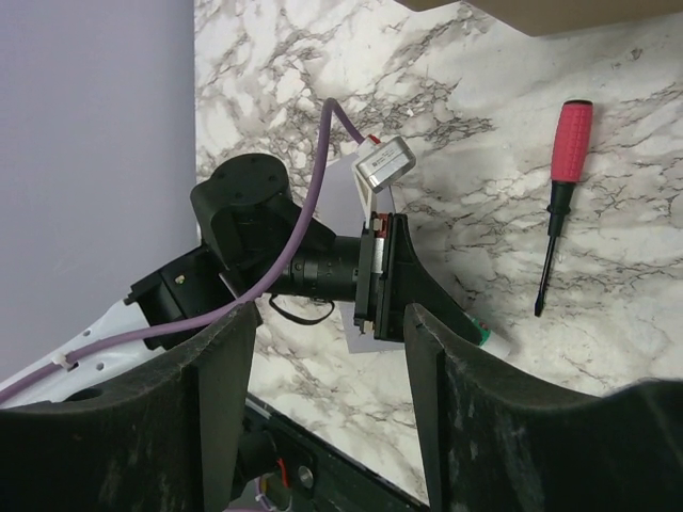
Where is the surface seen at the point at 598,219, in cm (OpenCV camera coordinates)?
(18.4, -2.9, 30.1)

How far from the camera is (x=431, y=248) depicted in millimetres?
404

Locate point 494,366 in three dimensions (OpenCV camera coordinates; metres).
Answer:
(0.032, 0.023, 0.088)

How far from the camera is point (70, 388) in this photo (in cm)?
28.8

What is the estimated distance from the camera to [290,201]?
30.0 centimetres

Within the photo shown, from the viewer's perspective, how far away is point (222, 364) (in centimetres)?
11.0

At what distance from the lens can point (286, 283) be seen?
339 millimetres

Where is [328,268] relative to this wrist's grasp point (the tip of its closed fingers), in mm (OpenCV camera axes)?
(-7, -12, 183)

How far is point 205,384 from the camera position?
0.10 meters

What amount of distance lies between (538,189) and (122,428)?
335 mm

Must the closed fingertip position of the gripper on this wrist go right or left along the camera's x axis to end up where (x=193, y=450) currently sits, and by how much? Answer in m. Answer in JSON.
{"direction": "left", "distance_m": 0.027}

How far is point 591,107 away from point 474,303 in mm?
179

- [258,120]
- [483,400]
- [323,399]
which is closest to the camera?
[483,400]

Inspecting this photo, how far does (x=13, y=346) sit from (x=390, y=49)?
679 mm

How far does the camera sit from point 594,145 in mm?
298

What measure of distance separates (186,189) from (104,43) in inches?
10.28

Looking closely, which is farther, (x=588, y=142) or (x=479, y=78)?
(x=479, y=78)

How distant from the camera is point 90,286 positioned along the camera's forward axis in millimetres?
689

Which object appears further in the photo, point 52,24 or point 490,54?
point 52,24

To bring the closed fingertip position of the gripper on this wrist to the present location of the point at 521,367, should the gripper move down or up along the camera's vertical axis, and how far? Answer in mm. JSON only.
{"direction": "down", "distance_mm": 72}

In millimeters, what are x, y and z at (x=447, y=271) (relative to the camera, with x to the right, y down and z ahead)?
(97, 12, 394)

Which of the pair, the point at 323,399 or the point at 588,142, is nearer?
the point at 588,142

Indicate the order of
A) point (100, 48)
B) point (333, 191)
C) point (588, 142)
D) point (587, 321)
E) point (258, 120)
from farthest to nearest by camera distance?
point (100, 48), point (258, 120), point (333, 191), point (587, 321), point (588, 142)

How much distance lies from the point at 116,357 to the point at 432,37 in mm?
378

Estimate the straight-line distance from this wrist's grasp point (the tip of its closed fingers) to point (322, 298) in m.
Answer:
0.20

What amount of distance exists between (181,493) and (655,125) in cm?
33.3

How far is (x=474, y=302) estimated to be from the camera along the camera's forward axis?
0.38m
